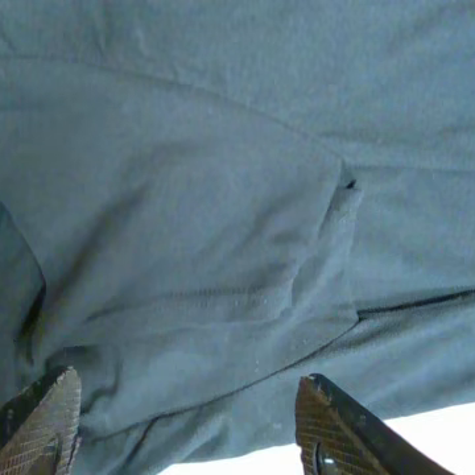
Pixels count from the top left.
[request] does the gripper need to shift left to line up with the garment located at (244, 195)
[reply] no
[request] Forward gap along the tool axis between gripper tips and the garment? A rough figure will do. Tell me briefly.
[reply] Approx. 0.15 metres.
